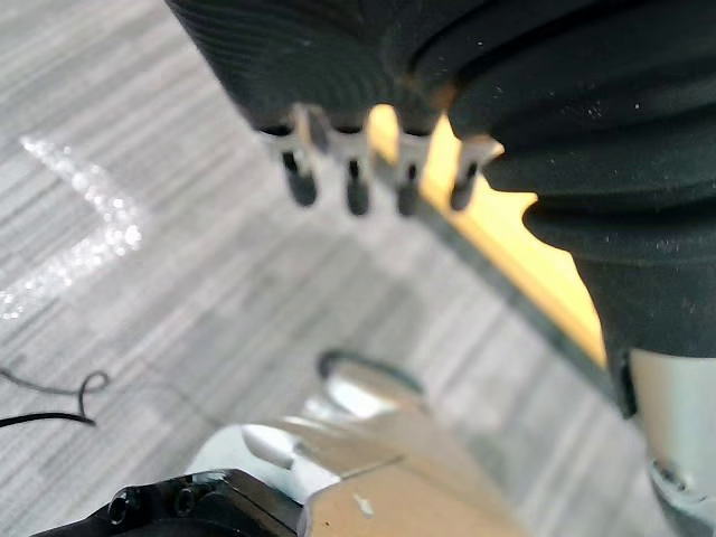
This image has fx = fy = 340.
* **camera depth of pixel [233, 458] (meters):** 0.168
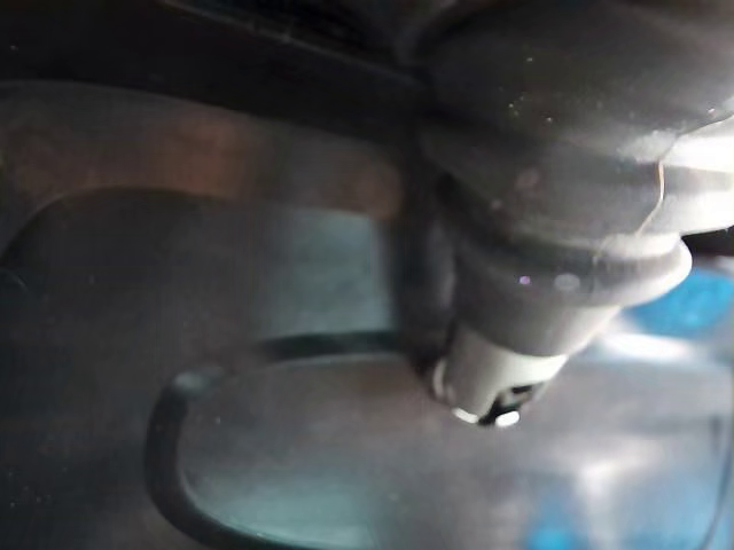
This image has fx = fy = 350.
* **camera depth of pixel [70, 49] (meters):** 0.089
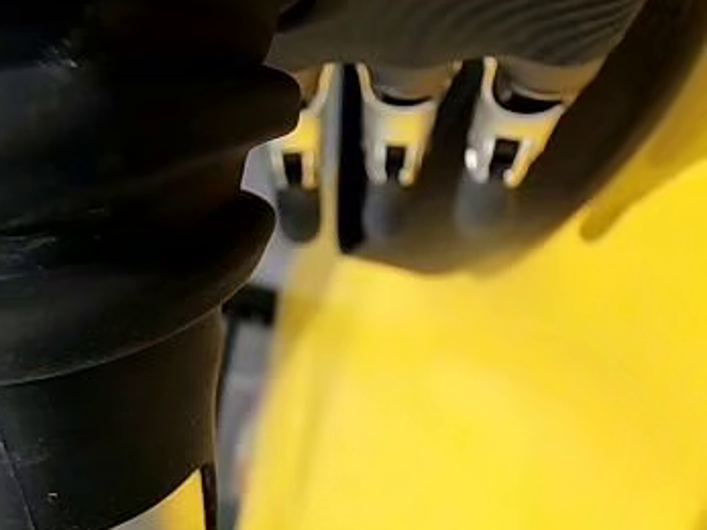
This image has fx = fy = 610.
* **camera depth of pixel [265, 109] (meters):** 0.069
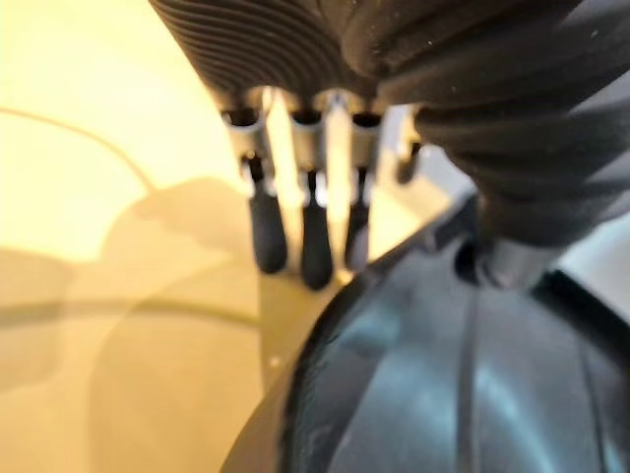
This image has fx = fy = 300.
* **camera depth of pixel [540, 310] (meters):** 0.179
